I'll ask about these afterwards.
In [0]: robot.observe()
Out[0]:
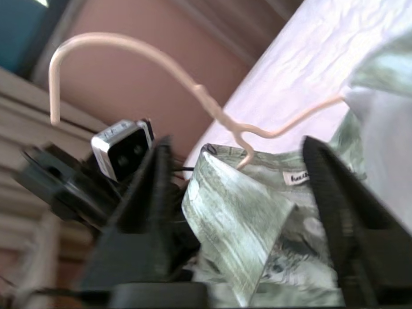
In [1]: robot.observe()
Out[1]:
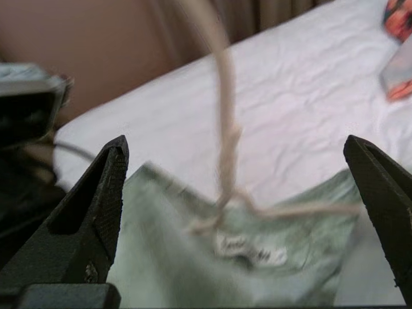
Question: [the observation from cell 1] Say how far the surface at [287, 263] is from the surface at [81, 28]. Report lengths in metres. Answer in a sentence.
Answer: My estimate is 1.39 m.

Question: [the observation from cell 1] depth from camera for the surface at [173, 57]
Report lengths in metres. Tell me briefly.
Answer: 1.65 m, roughly.

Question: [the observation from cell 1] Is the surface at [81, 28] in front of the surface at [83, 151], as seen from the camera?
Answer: No

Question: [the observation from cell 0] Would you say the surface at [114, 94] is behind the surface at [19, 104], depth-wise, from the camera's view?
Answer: Yes

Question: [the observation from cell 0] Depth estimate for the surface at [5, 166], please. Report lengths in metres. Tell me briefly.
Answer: Estimated at 1.22 m.

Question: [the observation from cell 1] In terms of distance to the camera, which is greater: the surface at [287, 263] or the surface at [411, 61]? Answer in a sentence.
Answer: It would be the surface at [411, 61].

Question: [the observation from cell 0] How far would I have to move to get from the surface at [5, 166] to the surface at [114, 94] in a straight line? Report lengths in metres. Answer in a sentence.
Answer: I get 0.58 m.

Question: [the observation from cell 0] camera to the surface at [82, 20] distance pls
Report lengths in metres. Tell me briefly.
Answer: Maybe 1.27 m.

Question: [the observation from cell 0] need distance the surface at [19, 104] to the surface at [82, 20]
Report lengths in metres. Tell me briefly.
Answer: Straight line: 0.45 m.

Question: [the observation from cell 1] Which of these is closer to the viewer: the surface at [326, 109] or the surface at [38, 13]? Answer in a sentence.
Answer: The surface at [326, 109] is closer.

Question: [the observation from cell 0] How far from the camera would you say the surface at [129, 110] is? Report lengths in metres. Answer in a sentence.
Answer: The surface at [129, 110] sits about 1.55 m away.

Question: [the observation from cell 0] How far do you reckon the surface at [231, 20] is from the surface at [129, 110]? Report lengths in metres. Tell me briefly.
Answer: 0.74 m or so.

